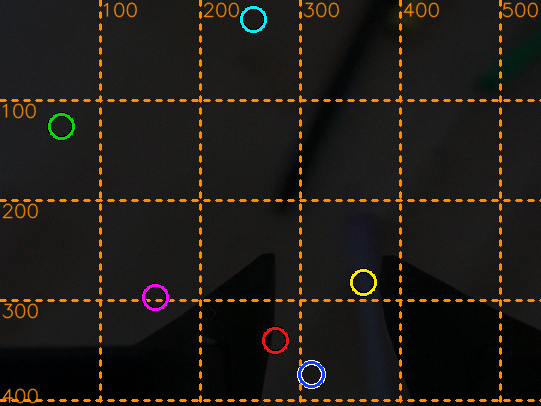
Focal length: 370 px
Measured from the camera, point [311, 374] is 6in away.
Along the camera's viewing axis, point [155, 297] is 6in out.
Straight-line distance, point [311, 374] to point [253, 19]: 6in.
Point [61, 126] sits 6in from the camera.
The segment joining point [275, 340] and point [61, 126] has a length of 5in.
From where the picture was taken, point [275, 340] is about 6in away.
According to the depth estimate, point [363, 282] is 6in from the camera.
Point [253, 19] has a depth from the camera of 6in.
